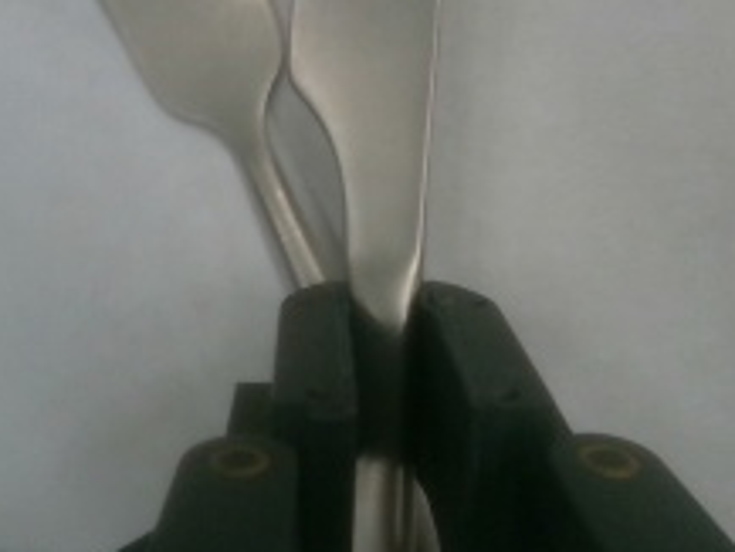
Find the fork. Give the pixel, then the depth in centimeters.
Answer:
(184, 1), 11.7 centimeters

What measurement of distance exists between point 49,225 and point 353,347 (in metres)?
0.06

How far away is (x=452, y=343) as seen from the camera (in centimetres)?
8.2

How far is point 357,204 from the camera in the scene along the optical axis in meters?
0.09

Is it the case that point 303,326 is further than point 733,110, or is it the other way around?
point 733,110

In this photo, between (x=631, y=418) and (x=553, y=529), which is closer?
(x=553, y=529)

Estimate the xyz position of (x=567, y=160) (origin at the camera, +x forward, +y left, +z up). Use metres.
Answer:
(0.121, -0.032, 0.018)

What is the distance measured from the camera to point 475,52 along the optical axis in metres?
0.12

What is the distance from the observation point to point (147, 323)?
11.8 cm

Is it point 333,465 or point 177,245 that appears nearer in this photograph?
point 333,465

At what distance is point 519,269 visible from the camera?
0.12 m

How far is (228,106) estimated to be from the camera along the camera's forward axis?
117mm

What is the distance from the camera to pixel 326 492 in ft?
0.23

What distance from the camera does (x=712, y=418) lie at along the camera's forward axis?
0.395 ft

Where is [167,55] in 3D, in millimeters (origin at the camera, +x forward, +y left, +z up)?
(117, 32, 35)

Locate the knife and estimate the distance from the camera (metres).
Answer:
(370, 52), 0.092 metres

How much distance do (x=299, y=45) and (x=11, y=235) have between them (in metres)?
0.06

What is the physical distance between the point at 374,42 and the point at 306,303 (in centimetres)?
3.3

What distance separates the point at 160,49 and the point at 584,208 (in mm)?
72
